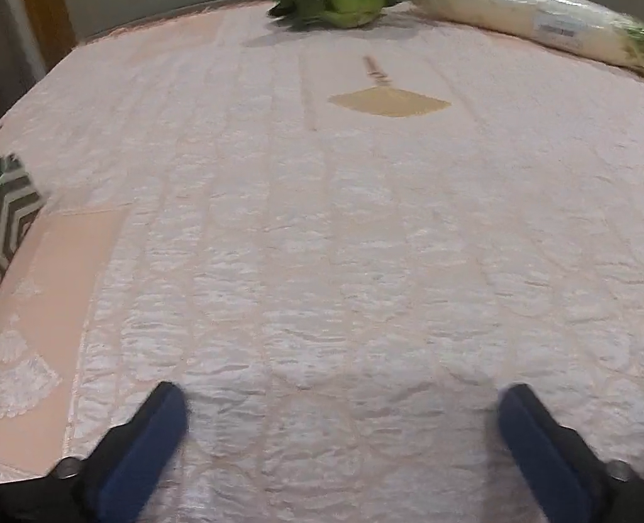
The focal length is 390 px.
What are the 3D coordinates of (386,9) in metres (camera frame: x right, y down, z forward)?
(0.075, -0.316, 0.404)

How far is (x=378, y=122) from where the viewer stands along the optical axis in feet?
0.717

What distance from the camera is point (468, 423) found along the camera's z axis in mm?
107

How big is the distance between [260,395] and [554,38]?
1.444ft

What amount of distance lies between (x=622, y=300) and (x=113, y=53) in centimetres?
56.5

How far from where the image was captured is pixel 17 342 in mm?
134

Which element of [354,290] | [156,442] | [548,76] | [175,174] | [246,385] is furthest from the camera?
[548,76]

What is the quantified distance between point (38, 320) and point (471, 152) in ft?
0.773

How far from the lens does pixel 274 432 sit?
11.0 centimetres

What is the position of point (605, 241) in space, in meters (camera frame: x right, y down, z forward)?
(0.136, -0.012, 0.150)

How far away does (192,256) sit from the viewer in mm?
158

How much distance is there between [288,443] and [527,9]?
1.443 ft

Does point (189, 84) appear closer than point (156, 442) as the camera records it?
No

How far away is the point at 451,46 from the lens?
0.313m

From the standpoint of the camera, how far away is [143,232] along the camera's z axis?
0.557ft

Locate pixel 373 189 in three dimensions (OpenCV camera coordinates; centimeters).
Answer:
(2.4, -3.4, 17.8)

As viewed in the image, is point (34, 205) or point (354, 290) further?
point (34, 205)

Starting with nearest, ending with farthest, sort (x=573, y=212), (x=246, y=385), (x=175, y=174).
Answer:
(x=246, y=385), (x=573, y=212), (x=175, y=174)

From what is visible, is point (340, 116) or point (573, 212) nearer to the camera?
point (573, 212)

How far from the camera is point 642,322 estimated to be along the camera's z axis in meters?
0.121

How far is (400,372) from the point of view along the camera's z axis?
12.0cm

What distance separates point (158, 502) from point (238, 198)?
13.4 centimetres

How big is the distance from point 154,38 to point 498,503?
0.551m
